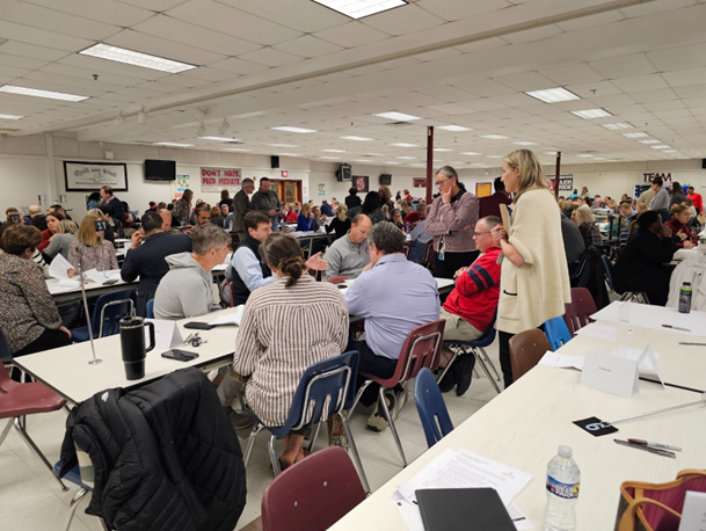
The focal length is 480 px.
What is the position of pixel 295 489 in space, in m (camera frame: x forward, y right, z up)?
(1.16, -0.14, -0.54)

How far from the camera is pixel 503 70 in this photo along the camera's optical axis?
5.09 meters

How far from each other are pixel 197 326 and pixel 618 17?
13.5 feet

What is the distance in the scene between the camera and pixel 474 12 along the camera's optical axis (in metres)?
3.89

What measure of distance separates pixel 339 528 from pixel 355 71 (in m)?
5.49

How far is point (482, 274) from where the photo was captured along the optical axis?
10.2 ft

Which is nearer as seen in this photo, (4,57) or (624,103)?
(4,57)

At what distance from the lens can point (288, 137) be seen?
11414 millimetres

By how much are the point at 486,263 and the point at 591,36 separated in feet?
8.90

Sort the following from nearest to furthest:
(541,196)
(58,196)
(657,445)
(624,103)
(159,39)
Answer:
(657,445) < (541,196) < (159,39) < (624,103) < (58,196)

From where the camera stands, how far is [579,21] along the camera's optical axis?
407cm

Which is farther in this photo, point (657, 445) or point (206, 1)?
point (206, 1)

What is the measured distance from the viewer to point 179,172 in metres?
14.2

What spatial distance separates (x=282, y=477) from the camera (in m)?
1.14

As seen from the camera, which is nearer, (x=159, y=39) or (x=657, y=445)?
(x=657, y=445)

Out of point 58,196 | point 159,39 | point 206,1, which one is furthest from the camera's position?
point 58,196

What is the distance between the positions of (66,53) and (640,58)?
233 inches

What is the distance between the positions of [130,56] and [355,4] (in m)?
2.71

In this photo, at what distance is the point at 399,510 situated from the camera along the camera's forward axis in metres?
1.11

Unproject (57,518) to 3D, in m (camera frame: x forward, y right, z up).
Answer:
(2.21, -1.36, -1.16)

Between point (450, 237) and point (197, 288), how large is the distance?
109 inches

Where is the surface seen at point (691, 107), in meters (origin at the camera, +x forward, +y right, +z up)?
(7.57, 5.32, 2.49)

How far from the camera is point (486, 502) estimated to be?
3.48 ft
